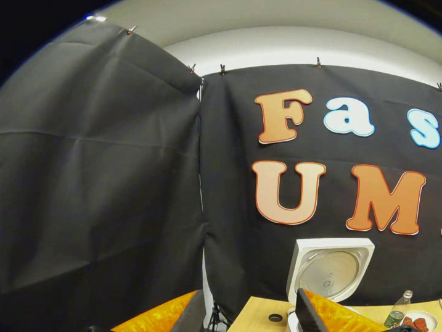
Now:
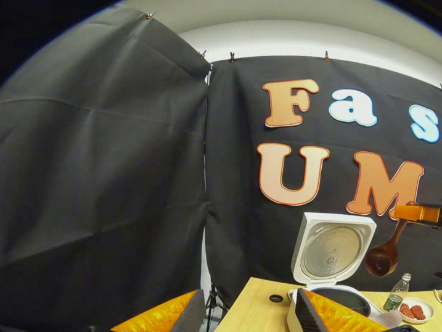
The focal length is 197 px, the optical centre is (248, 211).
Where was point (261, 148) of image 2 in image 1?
[255, 166]
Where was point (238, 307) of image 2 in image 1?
[238, 325]
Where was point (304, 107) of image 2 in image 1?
[297, 120]
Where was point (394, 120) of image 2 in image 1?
[393, 127]
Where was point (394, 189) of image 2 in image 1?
[395, 202]
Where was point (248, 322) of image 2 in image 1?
out of view
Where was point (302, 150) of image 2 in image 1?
[298, 167]
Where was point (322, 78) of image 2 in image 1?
[315, 87]
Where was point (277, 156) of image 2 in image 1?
[273, 174]
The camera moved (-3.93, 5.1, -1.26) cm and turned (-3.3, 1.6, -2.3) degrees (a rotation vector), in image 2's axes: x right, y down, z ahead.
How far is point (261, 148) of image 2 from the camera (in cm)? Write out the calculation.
Match in image 1: (255, 166)
Lens distortion: too large to triangulate
Estimated depth ≈ 86.6 cm
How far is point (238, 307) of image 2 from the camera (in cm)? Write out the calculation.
Match in image 1: (238, 325)
Lens distortion: too large to triangulate
Estimated depth ≈ 65.7 cm
